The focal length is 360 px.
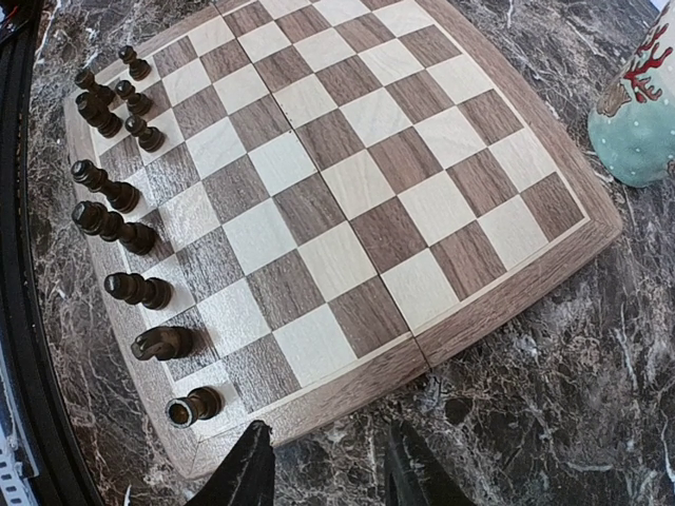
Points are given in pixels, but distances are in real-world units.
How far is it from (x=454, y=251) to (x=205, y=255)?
0.125m

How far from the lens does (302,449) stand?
180mm

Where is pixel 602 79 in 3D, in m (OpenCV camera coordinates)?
(0.230, -0.146, 0.218)

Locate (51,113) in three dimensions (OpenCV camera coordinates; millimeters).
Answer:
(-253, -129, 247)

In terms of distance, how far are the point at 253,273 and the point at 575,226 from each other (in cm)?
17.3

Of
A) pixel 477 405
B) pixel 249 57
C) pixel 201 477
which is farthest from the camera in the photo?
pixel 249 57

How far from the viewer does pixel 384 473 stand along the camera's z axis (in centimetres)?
17.4

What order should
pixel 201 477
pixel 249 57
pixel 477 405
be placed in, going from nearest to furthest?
pixel 201 477
pixel 477 405
pixel 249 57

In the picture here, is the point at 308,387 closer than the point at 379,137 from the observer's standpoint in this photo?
Yes

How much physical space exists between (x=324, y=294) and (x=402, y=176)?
71mm

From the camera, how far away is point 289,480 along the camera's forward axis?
176 millimetres

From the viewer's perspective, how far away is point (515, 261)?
165mm

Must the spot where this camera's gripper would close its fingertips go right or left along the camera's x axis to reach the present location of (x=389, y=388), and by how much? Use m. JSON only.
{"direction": "right", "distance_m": 0.028}

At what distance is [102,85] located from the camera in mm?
200

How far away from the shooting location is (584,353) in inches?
7.01

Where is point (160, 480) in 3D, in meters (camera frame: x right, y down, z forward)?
(-0.104, 0.140, 0.178)

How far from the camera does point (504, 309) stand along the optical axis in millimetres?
161

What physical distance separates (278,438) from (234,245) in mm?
99

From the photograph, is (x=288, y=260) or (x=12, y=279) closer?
(x=288, y=260)

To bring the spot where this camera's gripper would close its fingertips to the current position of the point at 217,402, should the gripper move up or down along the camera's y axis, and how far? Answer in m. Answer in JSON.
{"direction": "down", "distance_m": 0.021}

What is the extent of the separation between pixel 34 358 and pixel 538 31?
0.478 m

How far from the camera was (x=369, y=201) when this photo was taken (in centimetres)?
17.9

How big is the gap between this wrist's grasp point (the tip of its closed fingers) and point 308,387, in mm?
70

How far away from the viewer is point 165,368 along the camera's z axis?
6.65 inches

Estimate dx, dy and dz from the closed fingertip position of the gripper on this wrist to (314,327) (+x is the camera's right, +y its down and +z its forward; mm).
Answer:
(-7, -17, 75)

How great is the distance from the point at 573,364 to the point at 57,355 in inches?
13.37
